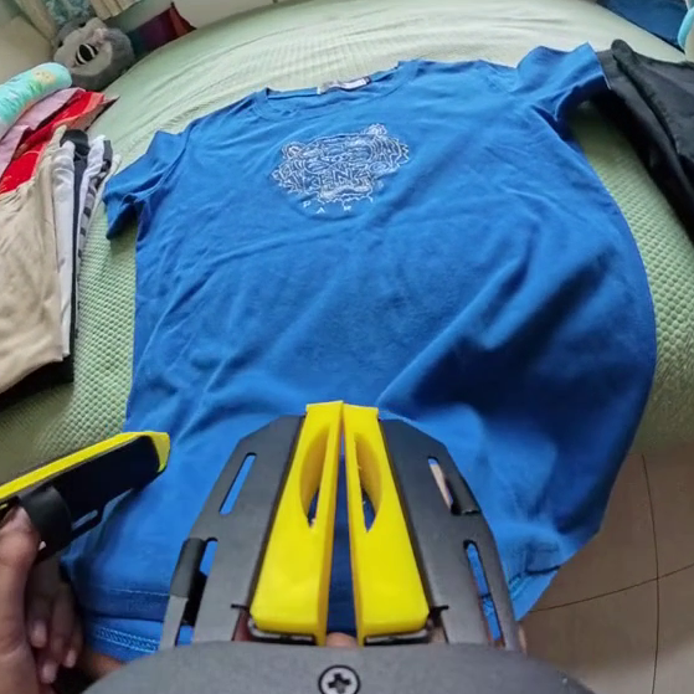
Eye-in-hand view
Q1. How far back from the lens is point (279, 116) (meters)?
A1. 0.369 meters

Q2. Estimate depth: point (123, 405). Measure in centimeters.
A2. 26.0 centimeters

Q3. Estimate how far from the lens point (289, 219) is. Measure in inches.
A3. 11.1 inches

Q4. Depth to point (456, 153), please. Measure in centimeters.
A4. 27.8 centimeters

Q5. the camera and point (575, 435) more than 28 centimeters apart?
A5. no

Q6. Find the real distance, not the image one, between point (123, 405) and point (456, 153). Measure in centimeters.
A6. 35.7 centimeters

